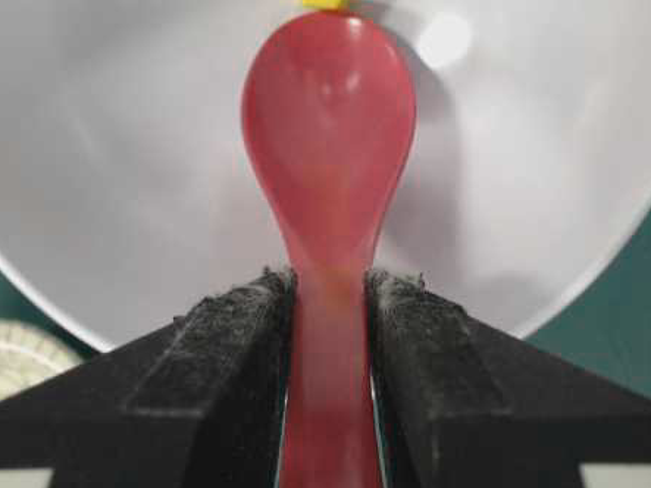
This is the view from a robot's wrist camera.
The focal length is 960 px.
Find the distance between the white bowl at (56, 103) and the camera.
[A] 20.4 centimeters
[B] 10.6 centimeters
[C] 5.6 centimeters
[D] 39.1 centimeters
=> [A]
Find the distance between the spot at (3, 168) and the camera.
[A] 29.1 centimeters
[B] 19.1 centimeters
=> [B]
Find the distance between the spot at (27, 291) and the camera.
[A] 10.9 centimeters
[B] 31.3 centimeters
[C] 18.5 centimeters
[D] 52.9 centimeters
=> [C]
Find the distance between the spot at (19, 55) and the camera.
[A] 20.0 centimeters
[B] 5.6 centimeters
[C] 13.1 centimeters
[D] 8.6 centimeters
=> [A]
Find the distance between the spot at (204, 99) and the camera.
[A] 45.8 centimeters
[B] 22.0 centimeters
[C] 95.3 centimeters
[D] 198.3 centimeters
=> [B]
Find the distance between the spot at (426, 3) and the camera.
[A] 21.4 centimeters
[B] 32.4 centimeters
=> [A]
